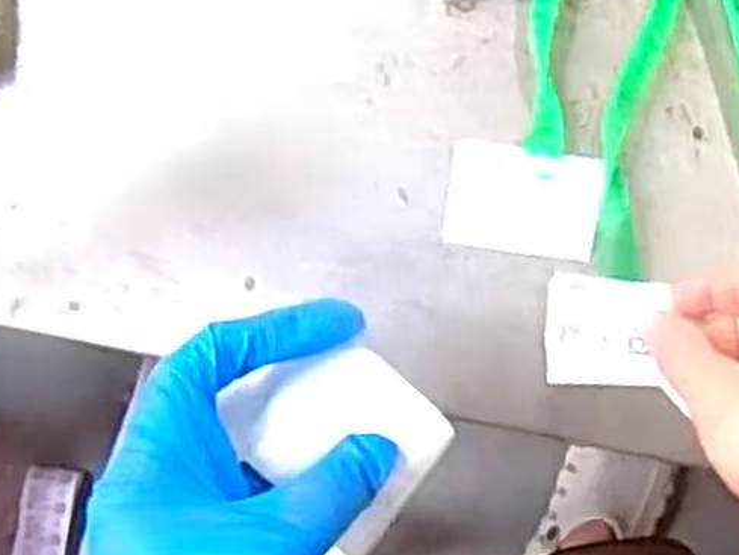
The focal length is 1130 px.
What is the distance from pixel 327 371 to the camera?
0.370 metres

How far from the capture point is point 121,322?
455mm

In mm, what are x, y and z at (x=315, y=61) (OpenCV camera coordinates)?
(-21, -86, 458)

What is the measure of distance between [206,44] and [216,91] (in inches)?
0.77

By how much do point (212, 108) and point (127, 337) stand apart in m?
0.096

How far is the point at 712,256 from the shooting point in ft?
1.453

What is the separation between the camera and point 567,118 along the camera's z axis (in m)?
0.451

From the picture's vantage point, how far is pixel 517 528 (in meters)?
1.239

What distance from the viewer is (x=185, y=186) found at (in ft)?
1.514

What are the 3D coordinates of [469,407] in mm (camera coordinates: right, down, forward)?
(40, 52, 447)

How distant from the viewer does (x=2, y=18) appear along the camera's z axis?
1.530 feet

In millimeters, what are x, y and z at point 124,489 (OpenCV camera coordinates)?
(-68, 60, 329)

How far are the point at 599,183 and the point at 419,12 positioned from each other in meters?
0.100

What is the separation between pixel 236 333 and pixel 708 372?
0.161 metres

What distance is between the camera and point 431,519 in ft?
4.029

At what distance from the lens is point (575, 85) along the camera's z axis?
451mm

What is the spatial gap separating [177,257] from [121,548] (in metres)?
0.164

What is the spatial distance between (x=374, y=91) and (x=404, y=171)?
1.35 inches
